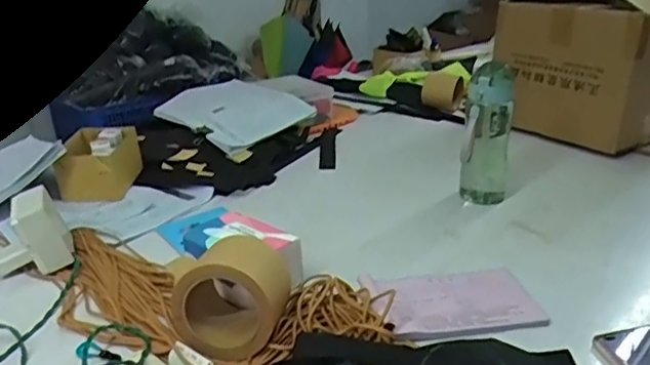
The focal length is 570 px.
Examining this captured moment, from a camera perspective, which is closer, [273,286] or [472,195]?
[273,286]

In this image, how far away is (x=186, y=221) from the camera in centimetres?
87.7

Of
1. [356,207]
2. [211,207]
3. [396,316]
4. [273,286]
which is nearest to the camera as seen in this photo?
[273,286]

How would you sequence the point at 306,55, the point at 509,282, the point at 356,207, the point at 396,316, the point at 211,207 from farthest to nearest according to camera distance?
1. the point at 306,55
2. the point at 356,207
3. the point at 211,207
4. the point at 509,282
5. the point at 396,316

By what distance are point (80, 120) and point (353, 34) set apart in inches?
56.64

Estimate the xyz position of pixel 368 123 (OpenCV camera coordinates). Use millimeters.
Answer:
(101, -136, 1318)

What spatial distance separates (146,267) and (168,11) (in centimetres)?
174.4

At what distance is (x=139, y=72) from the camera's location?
2013 millimetres

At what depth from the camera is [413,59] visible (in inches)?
56.88

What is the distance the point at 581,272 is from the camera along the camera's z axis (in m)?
0.746

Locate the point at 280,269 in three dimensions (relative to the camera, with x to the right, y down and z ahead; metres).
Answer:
(-0.046, 0.089, 0.587)

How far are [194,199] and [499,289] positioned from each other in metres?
0.494

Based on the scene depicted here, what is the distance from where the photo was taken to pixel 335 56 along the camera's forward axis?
2.480 metres

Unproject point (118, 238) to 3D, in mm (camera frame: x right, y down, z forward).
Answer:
(-290, 78, 801)

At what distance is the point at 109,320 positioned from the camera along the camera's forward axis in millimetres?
642

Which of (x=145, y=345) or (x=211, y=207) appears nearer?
(x=145, y=345)

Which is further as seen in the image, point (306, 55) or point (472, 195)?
point (306, 55)

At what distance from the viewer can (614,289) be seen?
0.729m

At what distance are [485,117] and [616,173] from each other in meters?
0.391

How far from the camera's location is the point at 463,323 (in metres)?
0.611

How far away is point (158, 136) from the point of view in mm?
1136

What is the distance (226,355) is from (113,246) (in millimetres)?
303

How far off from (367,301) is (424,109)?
0.791m
